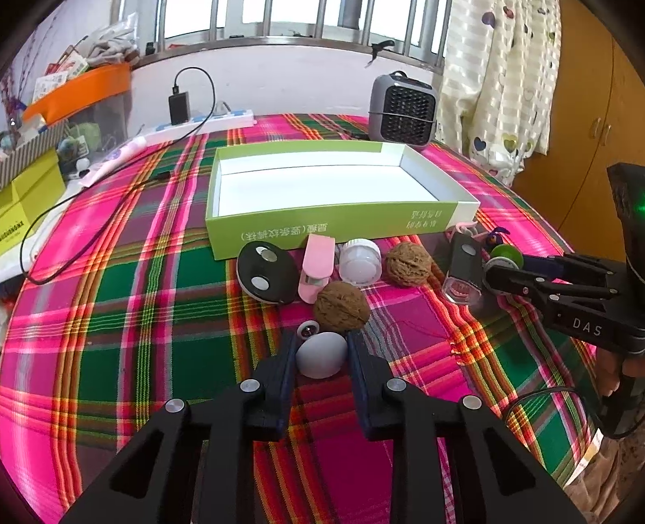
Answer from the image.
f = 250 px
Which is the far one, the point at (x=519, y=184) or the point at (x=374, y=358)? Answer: the point at (x=519, y=184)
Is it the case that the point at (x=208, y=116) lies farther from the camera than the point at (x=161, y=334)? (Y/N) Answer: Y
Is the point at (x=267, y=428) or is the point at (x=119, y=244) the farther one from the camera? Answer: the point at (x=119, y=244)
